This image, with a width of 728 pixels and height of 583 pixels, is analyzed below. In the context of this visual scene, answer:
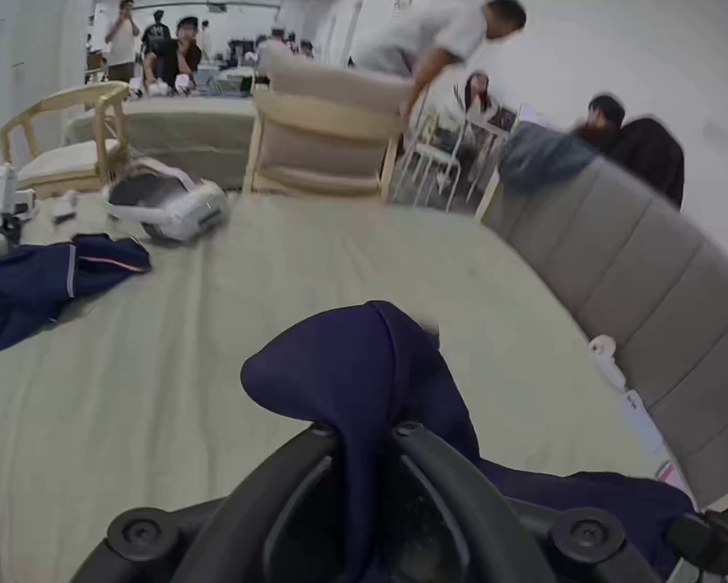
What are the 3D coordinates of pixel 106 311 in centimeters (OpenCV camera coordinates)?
(-38.8, 3.1, 34.9)

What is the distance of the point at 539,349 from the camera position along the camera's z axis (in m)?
0.54

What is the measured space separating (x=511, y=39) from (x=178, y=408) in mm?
3559

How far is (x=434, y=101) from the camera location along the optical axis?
9.764 ft

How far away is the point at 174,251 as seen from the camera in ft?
1.61

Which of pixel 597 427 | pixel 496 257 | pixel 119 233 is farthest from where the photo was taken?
pixel 496 257

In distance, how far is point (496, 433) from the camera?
1.237ft

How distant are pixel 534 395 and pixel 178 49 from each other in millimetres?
3303

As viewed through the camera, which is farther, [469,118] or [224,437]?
[469,118]

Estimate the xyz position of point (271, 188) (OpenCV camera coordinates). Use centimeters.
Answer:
(-34.1, -37.7, 103.4)

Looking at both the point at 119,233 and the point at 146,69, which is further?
the point at 146,69

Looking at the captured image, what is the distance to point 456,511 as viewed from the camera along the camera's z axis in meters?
0.06

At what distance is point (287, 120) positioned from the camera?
0.81m

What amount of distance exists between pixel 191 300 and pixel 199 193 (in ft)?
0.78

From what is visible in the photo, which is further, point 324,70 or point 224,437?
point 324,70

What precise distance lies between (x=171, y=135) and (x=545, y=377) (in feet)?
6.41

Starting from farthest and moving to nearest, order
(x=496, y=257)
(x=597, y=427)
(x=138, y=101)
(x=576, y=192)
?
(x=138, y=101) → (x=496, y=257) → (x=576, y=192) → (x=597, y=427)

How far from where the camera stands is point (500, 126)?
1.91 m

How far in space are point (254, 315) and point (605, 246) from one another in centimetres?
76.9

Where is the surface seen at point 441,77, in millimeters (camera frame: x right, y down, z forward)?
(874, -2421, 2802)

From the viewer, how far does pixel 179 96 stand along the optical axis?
1.73 m

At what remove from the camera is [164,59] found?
68.97 inches

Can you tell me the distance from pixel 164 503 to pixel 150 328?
0.784ft
